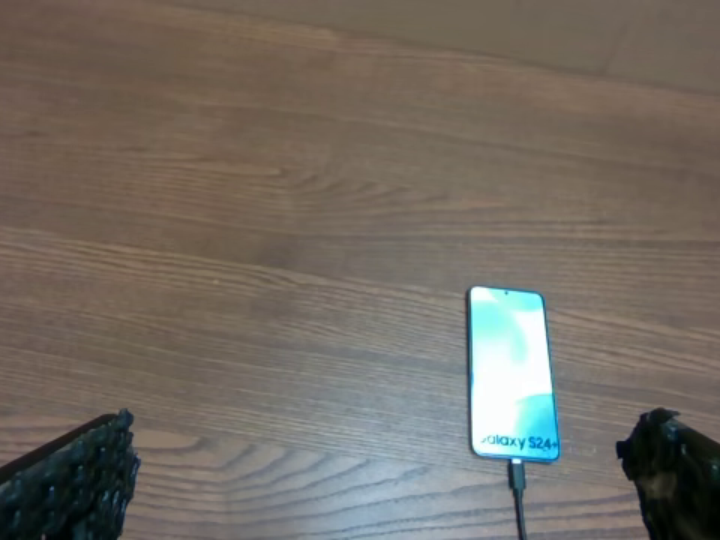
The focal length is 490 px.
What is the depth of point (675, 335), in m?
0.48
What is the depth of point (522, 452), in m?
0.40
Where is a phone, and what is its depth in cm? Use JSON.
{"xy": [513, 429], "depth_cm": 41.3}
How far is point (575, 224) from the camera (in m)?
0.54
